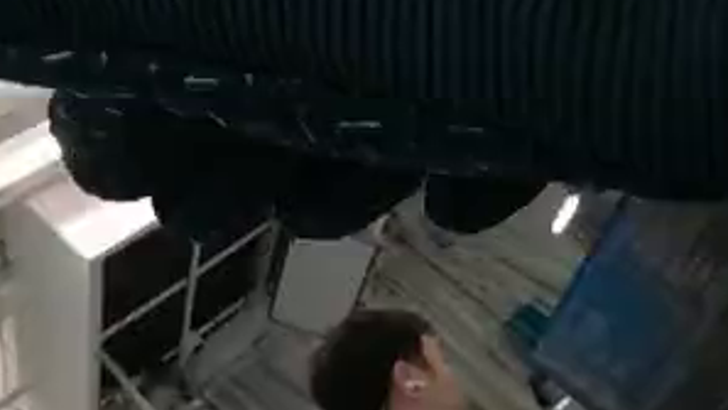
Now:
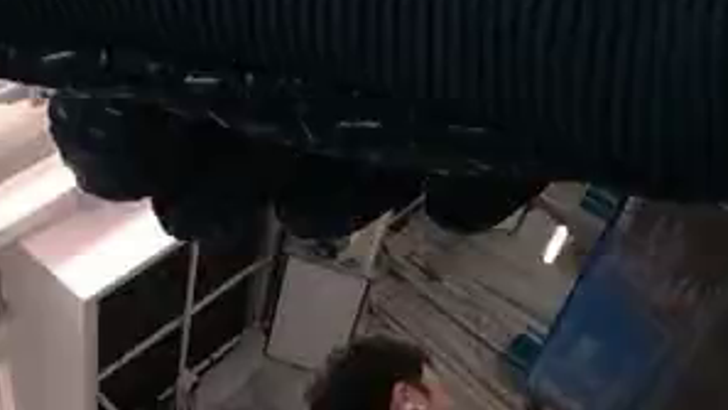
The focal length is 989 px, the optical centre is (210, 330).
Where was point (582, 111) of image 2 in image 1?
on the gripper
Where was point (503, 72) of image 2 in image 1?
on the gripper
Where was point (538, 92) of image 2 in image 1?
on the gripper
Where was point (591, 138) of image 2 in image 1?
on the gripper
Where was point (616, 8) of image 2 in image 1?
on the gripper
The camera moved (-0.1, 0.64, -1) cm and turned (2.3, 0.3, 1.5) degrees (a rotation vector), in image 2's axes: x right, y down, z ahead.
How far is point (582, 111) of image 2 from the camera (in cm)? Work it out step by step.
In image 1: it moves with the camera, so can't triangulate
Estimated depth ≈ 6.8 cm
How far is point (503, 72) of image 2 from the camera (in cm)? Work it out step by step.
In image 1: it moves with the camera, so can't triangulate
Estimated depth ≈ 6.9 cm
